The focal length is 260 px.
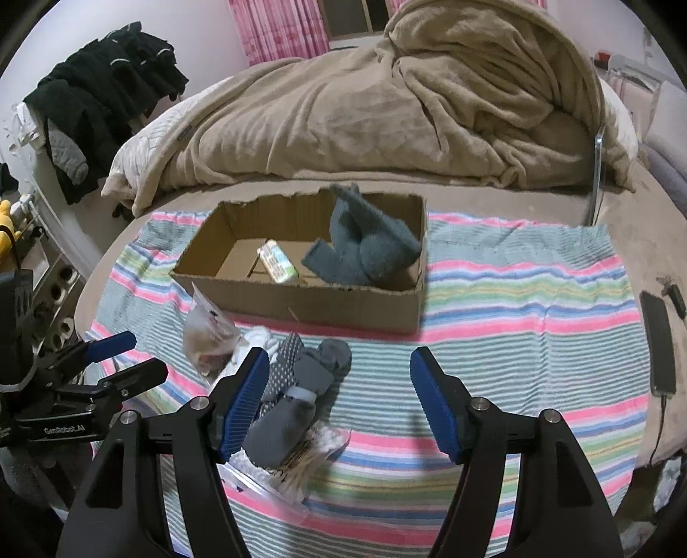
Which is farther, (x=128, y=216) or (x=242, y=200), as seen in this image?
(x=128, y=216)

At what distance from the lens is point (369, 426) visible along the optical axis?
0.603 ft

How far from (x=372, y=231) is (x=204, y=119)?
1.916ft

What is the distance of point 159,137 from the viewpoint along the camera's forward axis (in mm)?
498

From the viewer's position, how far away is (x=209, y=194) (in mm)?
546

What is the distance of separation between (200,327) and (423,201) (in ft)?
0.762

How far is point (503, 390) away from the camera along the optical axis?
0.549 feet

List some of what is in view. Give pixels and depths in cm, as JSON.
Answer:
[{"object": "grey socks", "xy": [296, 395], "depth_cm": 16.4}, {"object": "blue-grey glove", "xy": [365, 249], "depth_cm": 22.1}, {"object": "small carton", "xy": [277, 260], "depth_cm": 24.4}, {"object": "cardboard box", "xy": [301, 307], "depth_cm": 22.2}]

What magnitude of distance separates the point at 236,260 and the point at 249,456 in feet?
0.820

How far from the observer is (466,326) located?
0.685 ft

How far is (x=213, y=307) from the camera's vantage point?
0.695 feet

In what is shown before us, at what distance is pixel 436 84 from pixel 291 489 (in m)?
0.543

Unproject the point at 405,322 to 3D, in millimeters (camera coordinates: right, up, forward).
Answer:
(53, -32, 204)

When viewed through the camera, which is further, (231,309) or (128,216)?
(128,216)

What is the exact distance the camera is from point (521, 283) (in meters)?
0.225

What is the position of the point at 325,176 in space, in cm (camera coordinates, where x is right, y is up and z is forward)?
(-2.7, 19.7, 47.1)

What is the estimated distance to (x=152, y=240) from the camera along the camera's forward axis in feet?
1.317

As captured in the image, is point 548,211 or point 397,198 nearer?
point 397,198
